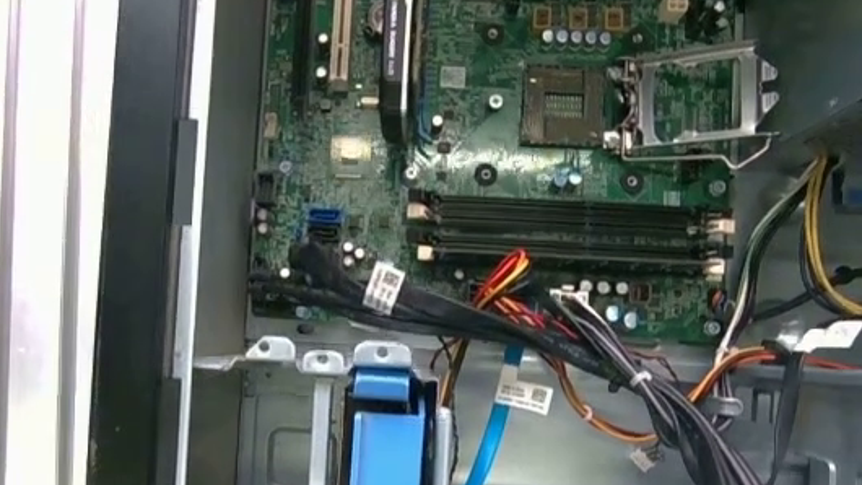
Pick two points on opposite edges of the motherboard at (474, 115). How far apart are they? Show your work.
Actual size ≈ 24.5 cm
Endpoints: (263, 98), (753, 139)
Apparent size = √((753 − 263)² + (139 − 98)²) = 492 px
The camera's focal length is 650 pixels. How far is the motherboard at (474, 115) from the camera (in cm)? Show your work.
Distance from the camera = focal length × actual size / apparent size = 650 × 24.5 / 492 = 32.4 cm
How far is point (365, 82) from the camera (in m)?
0.341
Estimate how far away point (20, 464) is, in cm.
36.5
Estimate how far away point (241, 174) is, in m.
0.316
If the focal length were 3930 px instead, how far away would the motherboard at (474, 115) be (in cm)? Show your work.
Distance from the camera = focal length × actual size / apparent size = 3930 × 24.5 / 492 = 195.7 cm
